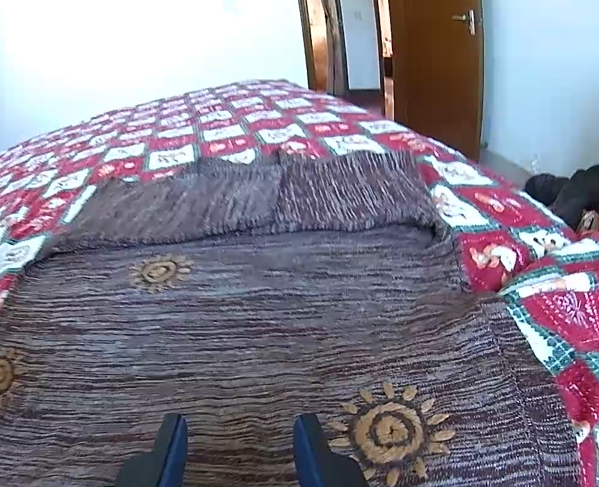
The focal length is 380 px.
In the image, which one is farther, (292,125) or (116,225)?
(292,125)

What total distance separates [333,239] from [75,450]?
0.843 feet

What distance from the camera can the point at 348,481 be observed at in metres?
0.079

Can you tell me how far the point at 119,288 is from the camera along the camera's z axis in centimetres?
29.3

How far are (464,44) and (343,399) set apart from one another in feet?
8.201

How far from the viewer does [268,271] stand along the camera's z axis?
11.83 inches

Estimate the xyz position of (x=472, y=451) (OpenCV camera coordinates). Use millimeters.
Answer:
(79, 83, 134)

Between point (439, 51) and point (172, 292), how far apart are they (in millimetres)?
2624

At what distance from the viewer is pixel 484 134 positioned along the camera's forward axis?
221.3cm

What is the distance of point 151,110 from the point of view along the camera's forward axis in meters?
1.146

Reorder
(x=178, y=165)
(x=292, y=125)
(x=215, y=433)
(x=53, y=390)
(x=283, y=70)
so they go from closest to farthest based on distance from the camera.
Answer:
(x=215, y=433) → (x=53, y=390) → (x=178, y=165) → (x=292, y=125) → (x=283, y=70)

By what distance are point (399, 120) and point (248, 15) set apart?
4.790ft

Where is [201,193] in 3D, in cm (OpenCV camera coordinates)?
(-10.9, -5.9, 42.3)

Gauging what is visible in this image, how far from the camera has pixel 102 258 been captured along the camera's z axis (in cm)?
33.8

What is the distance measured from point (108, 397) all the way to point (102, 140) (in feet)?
2.764

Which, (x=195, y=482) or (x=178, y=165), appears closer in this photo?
(x=195, y=482)

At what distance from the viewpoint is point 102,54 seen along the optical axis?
6.375ft

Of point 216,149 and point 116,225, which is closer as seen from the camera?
point 116,225

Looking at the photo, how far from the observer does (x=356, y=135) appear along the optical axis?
62.8cm

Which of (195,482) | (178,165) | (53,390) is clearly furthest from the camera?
(178,165)

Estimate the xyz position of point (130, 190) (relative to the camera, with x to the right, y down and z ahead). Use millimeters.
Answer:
(-217, -78, 465)

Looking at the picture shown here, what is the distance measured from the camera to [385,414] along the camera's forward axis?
16.1 cm

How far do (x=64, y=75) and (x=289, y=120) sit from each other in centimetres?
198.4
